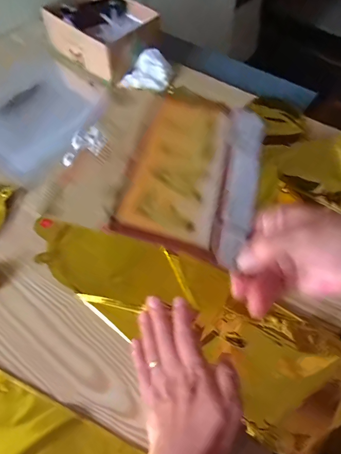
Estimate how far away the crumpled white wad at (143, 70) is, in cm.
53.2
